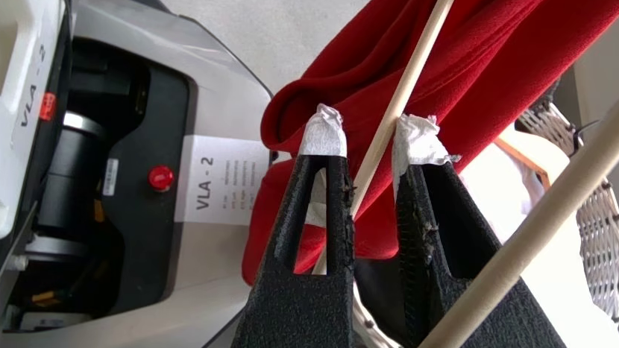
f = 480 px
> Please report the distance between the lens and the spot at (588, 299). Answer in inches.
20 inches
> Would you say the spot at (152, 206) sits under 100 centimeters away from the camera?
yes
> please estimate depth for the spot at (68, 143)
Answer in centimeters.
59 centimeters
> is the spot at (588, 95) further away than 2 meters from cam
no
